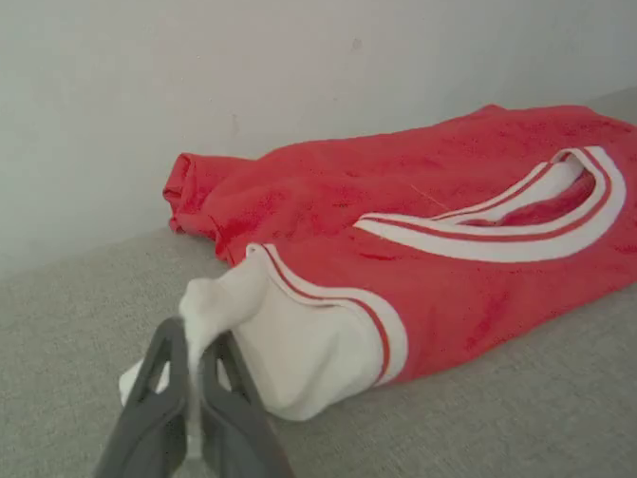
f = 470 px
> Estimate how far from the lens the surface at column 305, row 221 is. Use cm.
28.2 cm
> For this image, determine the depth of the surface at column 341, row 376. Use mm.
168 mm
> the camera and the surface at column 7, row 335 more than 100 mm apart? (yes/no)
yes
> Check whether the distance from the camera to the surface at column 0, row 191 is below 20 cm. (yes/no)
no
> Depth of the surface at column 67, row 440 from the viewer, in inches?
6.8 in
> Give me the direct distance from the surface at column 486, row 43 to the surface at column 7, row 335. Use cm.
52.1 cm
